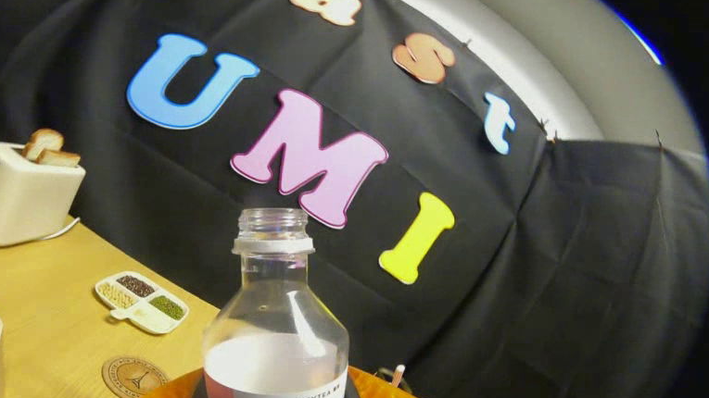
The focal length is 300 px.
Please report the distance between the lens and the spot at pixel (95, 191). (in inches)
The camera is 22.3 in from the spot at pixel (95, 191).
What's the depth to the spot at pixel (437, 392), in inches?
29.6 in from the camera.
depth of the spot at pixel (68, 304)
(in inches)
The depth is 9.7 in.
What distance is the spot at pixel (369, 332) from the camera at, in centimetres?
The depth is 82.2 cm.
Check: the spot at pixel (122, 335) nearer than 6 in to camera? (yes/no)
no
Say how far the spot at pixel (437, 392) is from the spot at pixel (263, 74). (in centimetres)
Just about 119.2 cm.
